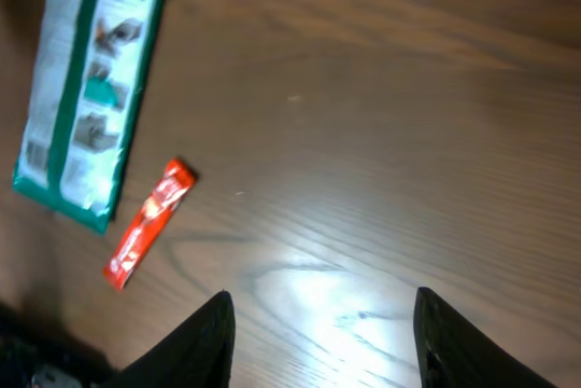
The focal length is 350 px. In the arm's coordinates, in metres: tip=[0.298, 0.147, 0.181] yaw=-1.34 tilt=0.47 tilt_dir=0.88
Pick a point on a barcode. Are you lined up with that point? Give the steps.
Barcode: at (36, 151)
Going straight down, the gripper lands at: (390, 222)
Gap right in the image ≈ -0.367 m
Gap up in the image ≈ 0.061 m
Image right, in the arm's axes = (cos(yaw), sin(yaw)) = (cos(-1.34), sin(-1.34)) = (0.229, -0.973)
Image up, in the arm's axes = (-sin(yaw), cos(yaw)) = (0.973, 0.229)
Move = gap right * image right + gap up * image up = -0.367 * (0.229, -0.973) + 0.061 * (0.973, 0.229) = (-0.025, 0.371) m
New position = tip + move = (0.298, 0.147) + (-0.025, 0.371) = (0.273, 0.518) m
Length of the move = sqrt((-0.025)^2 + 0.371^2) = 0.372 m
Lined up (within 0.02 m)? 0.372 >= 0.02, so no
